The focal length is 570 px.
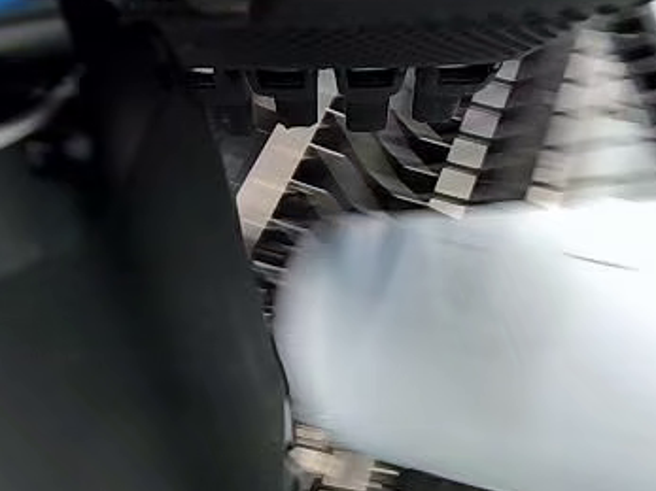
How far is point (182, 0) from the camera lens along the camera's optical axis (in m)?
0.06

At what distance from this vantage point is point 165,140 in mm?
63

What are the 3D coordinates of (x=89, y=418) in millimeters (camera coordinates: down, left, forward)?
(17, 24, 58)

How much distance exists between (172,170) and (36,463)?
3.3 cm

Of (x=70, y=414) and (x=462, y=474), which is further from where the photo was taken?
(x=462, y=474)

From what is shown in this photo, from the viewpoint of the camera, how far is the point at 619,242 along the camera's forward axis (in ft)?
0.46

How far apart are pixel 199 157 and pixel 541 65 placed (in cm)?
33.4

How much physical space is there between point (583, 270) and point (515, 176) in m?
0.19

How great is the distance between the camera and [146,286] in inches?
2.32

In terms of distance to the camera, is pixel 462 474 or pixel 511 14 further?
pixel 462 474

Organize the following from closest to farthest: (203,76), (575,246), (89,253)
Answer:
(89,253), (203,76), (575,246)

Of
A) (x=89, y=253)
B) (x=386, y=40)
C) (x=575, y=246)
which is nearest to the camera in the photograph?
(x=89, y=253)

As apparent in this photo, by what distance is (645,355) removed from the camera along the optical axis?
0.441 ft

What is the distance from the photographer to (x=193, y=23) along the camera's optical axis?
6.4cm

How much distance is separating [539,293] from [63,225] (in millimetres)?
133

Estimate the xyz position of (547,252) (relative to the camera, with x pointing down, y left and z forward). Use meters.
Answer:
(0.002, -0.060, 0.156)

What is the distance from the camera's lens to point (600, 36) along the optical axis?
388mm

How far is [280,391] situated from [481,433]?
0.312 feet

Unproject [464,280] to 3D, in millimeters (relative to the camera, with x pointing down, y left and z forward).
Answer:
(10, -40, 170)

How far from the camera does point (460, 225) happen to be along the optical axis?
17.4cm

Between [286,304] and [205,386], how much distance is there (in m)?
0.12

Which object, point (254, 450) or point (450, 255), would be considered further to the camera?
point (450, 255)

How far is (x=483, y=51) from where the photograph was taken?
80mm
